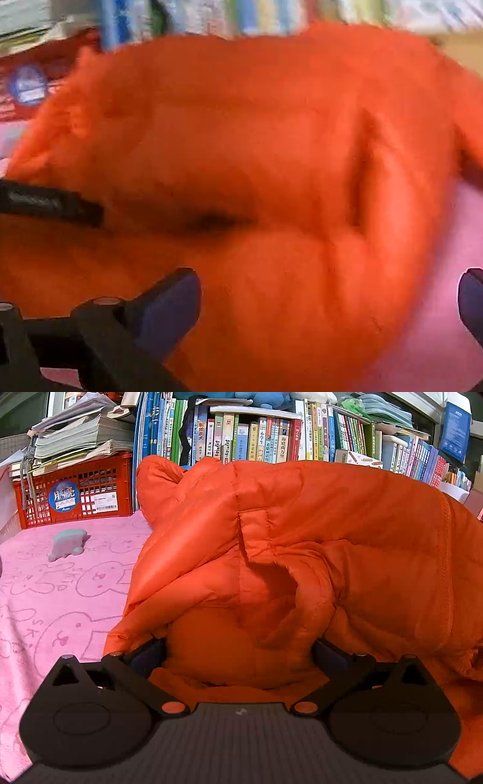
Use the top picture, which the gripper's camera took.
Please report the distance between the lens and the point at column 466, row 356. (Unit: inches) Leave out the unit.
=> 8.3
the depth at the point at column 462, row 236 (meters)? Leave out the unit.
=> 0.302
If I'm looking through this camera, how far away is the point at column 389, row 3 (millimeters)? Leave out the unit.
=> 639
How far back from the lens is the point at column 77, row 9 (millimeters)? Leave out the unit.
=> 723
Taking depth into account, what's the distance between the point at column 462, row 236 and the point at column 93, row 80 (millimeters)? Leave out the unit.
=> 291
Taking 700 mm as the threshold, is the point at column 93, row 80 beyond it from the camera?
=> No
